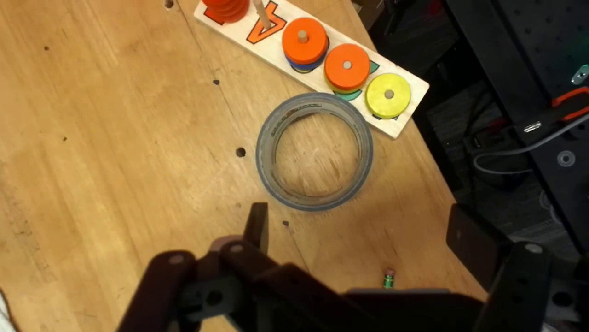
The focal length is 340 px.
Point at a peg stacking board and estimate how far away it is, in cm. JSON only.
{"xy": [399, 89], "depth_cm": 27.4}
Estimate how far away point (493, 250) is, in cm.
12.6
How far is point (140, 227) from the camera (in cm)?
32.3
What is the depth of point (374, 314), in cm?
8.3
